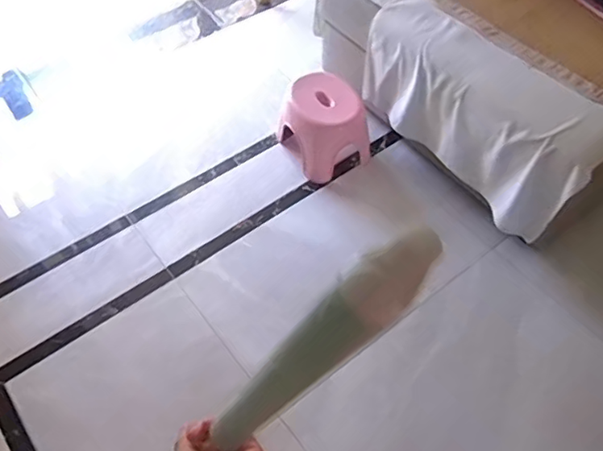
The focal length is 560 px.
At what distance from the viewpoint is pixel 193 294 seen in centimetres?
152.0

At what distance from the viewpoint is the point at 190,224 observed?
169.5cm

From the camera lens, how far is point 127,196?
5.986 feet

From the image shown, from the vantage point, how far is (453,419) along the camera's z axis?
4.511 ft

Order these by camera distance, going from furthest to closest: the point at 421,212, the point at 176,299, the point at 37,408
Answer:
1. the point at 421,212
2. the point at 176,299
3. the point at 37,408

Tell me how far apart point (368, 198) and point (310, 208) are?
0.225 meters

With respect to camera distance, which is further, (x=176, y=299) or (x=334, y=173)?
(x=334, y=173)

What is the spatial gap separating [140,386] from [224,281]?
0.345m

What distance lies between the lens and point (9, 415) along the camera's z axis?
1340 mm

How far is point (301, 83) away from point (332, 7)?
27.2cm

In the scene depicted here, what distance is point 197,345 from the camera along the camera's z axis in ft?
4.788

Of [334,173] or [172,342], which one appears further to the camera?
[334,173]

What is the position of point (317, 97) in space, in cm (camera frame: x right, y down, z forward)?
(4.8, -39.4, 171.0)

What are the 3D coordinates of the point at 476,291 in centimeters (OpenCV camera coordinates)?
(47.2, 17.9, 150.3)

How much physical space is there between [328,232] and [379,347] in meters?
0.373

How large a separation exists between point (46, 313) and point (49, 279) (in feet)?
0.310

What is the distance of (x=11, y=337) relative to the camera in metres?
1.449

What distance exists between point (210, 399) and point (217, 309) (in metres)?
0.232

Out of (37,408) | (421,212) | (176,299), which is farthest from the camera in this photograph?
(421,212)

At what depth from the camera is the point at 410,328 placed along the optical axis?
1.480 metres

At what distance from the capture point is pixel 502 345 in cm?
144.8

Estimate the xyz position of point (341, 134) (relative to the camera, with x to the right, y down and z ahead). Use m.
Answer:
(0.121, -0.276, 1.698)
